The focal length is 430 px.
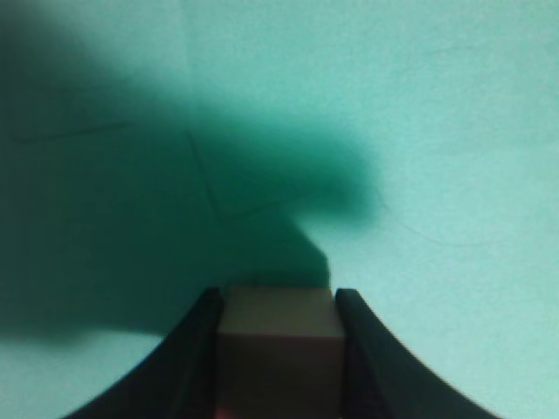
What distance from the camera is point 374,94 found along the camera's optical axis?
12.4 cm

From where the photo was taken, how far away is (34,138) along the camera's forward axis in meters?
0.114

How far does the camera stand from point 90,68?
112mm

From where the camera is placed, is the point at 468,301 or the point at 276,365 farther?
the point at 468,301

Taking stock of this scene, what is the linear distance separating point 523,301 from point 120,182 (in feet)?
0.425

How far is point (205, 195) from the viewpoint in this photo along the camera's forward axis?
12.1 centimetres

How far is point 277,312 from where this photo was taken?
10.8 centimetres

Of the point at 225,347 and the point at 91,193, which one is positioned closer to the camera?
the point at 225,347

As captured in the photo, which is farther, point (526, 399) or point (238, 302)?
point (526, 399)

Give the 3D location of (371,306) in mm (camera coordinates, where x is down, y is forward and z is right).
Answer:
(35, 133, 28)

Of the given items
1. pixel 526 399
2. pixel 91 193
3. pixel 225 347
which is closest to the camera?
pixel 225 347

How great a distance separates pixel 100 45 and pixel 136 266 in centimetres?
6.0

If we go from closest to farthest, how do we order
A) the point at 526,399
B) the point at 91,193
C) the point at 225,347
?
the point at 225,347, the point at 91,193, the point at 526,399

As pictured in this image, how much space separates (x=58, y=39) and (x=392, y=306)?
0.120 m

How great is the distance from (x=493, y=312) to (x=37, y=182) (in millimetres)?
141

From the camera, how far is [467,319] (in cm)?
13.8

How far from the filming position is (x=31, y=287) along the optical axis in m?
0.119

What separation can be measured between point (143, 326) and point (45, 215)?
41 mm

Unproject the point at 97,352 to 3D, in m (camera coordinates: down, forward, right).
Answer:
(0.046, 0.124, -0.053)

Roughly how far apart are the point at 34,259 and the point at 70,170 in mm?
27

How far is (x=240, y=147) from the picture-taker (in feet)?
0.393

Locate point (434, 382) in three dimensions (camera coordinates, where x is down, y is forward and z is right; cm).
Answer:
(3.3, 7.6, 2.7)

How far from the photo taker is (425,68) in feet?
0.408
